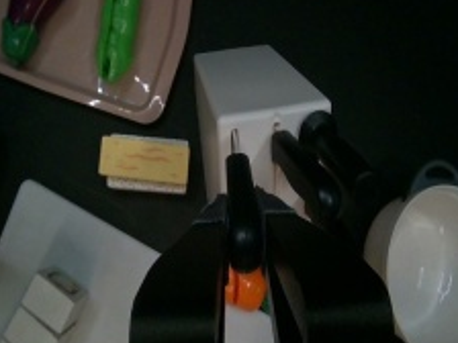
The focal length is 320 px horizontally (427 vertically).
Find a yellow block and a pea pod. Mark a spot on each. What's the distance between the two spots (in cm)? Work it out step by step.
Yellow block: pixel (121, 158), depth: about 28.1 cm
Pea pod: pixel (115, 52), depth: about 29.0 cm
Difference in the image plane: about 7.3 cm
Depth difference = 29.0 - 28.1 = 0.9 cm
Total distance = sqrt(difference in the image plane^2 + depth difference^2) = sqrt(7.3^2 + 0.9^2) = 7.4 cm
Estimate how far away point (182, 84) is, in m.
0.32
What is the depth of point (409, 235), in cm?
32.9
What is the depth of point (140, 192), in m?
0.31
